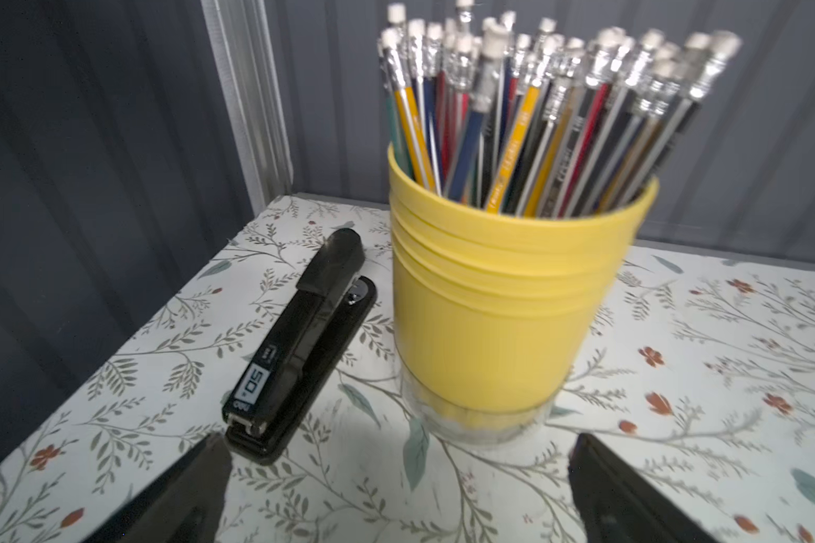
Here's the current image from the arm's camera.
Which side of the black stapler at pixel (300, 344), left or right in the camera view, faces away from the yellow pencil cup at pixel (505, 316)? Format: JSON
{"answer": "left"}
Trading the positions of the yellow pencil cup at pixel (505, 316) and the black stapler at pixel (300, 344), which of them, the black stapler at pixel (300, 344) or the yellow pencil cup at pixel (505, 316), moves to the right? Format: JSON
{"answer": "the black stapler"}
